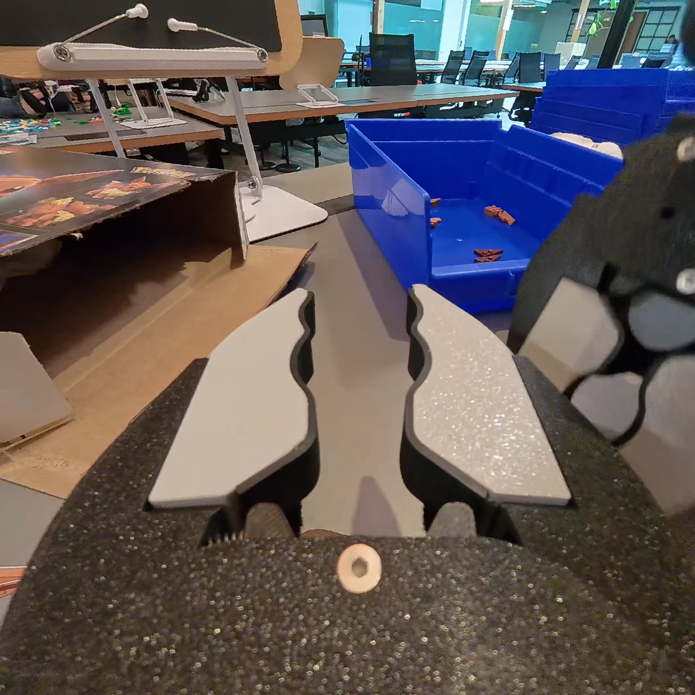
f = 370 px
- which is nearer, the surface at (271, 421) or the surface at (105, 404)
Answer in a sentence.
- The nearer to the camera, of the surface at (271, 421) and the surface at (105, 404), is the surface at (271, 421).
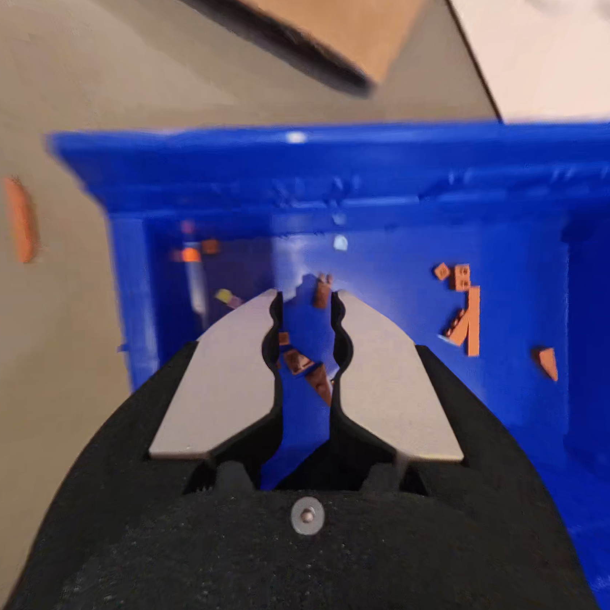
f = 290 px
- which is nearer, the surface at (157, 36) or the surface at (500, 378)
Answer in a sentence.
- The nearer to the camera, of the surface at (157, 36) and the surface at (500, 378), is the surface at (157, 36).
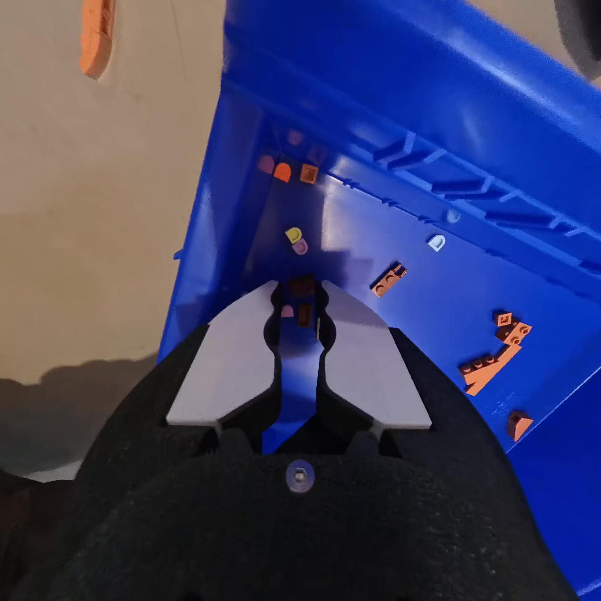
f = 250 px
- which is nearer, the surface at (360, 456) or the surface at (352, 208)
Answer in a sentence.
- The nearer to the camera, of the surface at (360, 456) and the surface at (352, 208), is the surface at (360, 456).
